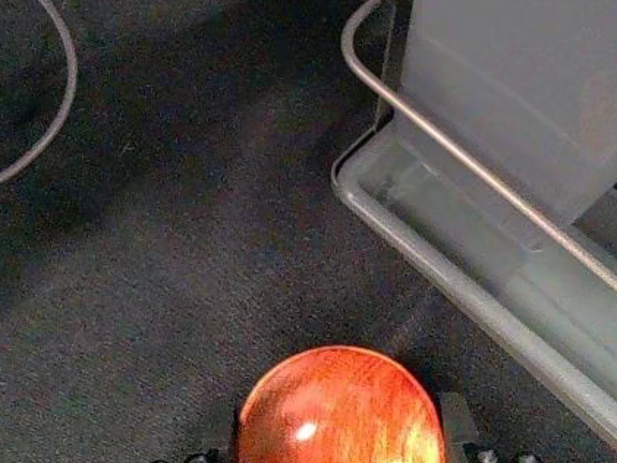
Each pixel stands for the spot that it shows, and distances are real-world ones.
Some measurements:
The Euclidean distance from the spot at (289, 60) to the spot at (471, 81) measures 12.5 cm.
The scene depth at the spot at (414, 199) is 20.8 cm.
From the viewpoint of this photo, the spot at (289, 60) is 24.0 cm away.
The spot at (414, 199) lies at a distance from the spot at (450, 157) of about 5.1 cm.
